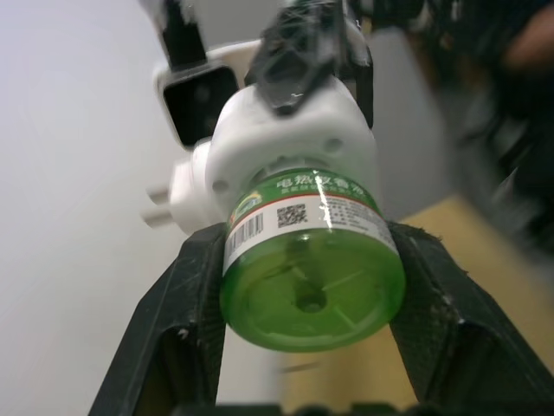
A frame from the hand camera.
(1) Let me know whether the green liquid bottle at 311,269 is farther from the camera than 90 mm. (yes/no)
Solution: no
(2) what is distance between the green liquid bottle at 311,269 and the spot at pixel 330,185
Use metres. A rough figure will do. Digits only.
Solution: 0.02
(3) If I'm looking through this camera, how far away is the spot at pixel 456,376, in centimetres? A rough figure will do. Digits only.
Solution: 6
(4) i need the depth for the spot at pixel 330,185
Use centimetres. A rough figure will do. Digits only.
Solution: 8
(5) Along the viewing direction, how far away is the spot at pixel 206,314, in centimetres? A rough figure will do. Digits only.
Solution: 6
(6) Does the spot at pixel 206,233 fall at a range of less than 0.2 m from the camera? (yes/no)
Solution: yes
